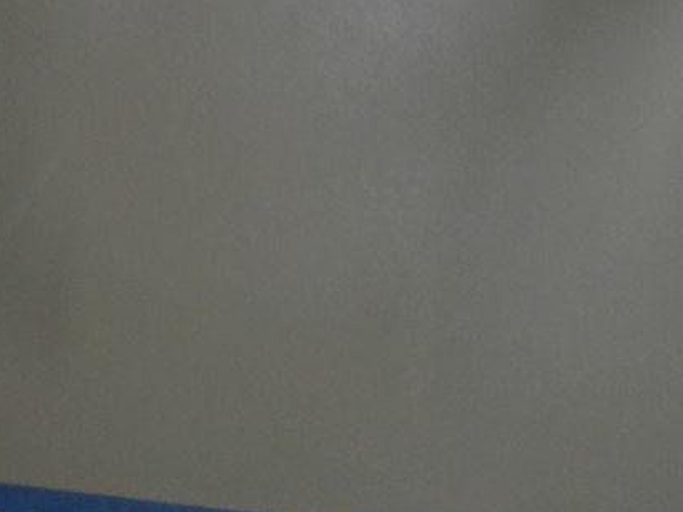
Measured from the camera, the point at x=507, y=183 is 14.1 inches away.
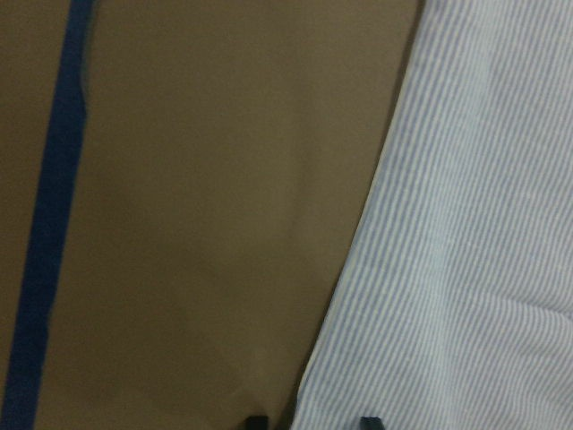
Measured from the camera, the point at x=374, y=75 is 5.4 inches away.
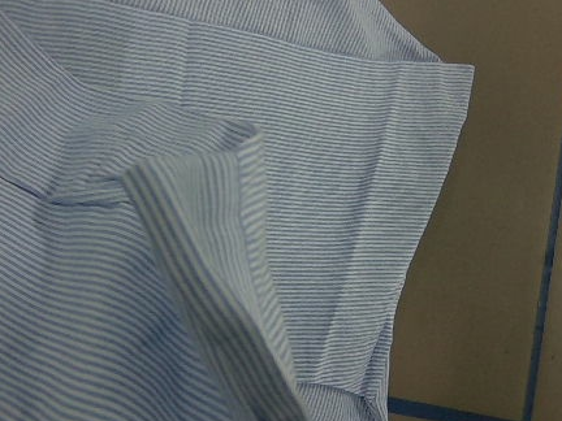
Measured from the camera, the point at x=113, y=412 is 9.9 inches away.
